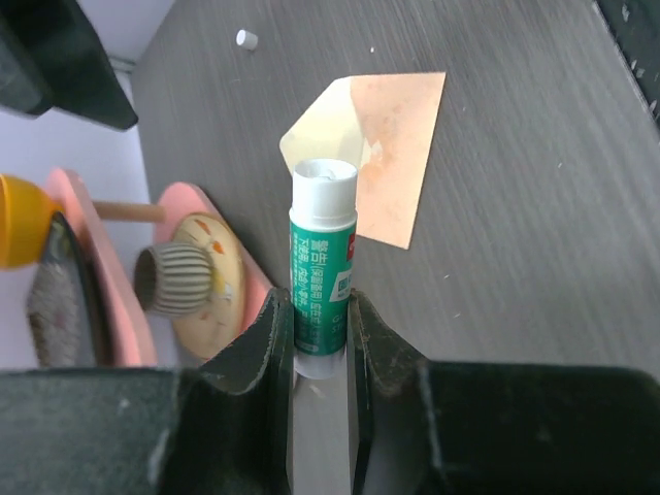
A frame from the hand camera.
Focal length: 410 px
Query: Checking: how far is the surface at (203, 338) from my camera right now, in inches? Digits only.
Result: 21.7
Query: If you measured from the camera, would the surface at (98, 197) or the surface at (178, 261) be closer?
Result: surface at (178, 261)
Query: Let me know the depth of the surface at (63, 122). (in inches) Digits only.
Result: 28.7
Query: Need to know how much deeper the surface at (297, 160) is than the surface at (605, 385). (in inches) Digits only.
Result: 16.2
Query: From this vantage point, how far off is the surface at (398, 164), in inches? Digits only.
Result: 15.1
